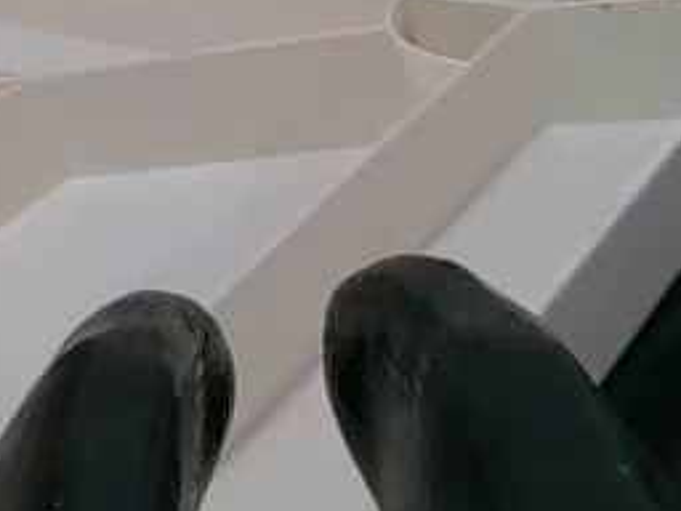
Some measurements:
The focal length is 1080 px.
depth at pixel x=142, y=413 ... 7.2 cm
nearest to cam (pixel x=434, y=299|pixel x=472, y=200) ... pixel x=434, y=299
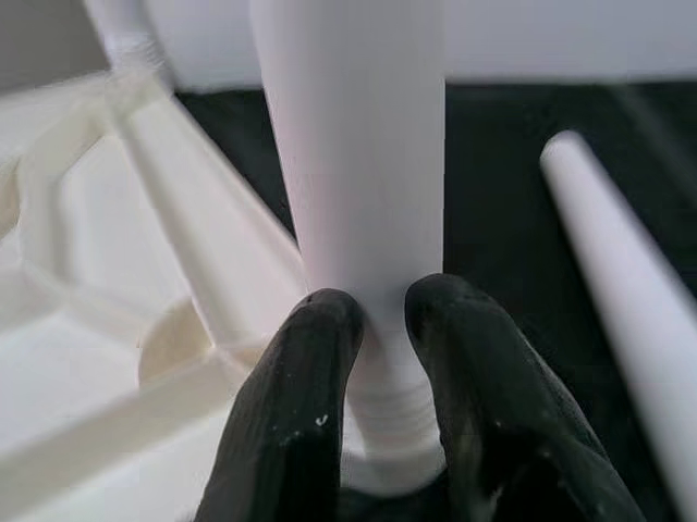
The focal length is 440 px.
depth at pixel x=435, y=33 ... 7.8 cm
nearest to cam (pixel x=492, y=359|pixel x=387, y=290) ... pixel x=492, y=359
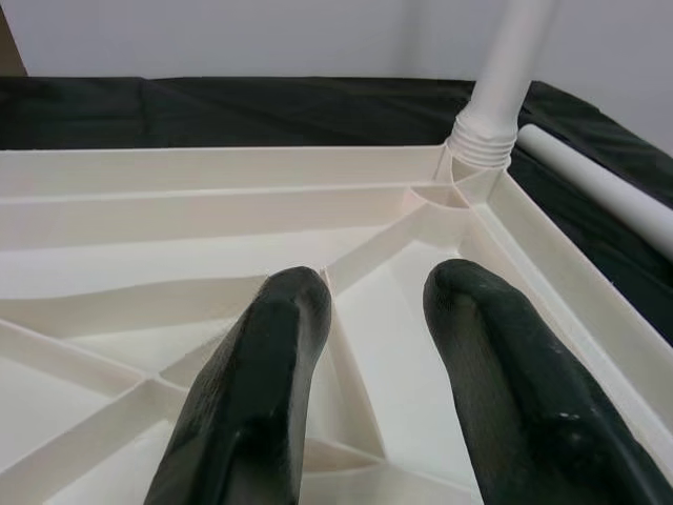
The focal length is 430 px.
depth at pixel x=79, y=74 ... 43.2 cm
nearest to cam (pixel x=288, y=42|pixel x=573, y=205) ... pixel x=573, y=205
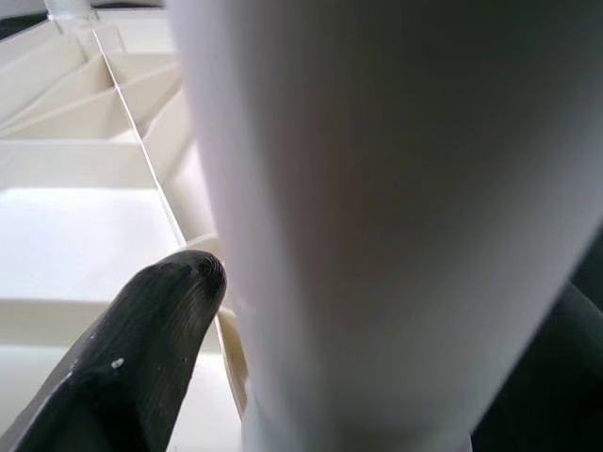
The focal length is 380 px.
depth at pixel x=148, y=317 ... 6.6 cm
